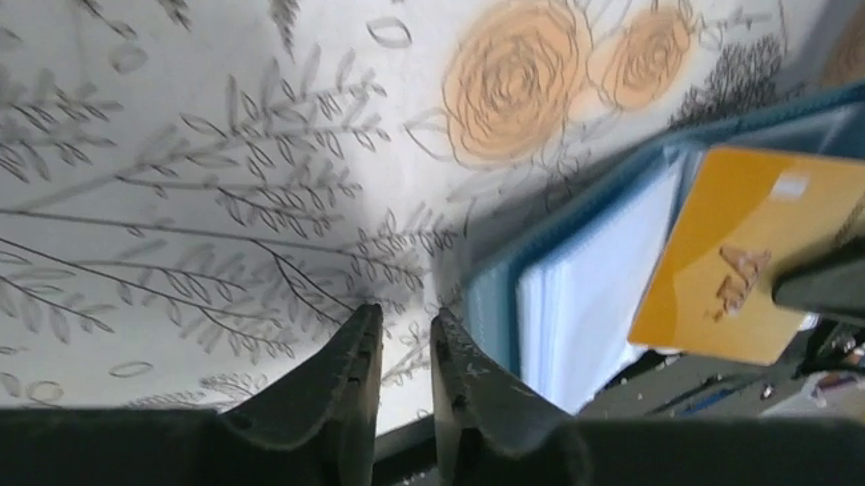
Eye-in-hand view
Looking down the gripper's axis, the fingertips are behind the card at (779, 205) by 3 cm.
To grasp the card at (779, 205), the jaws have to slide right.
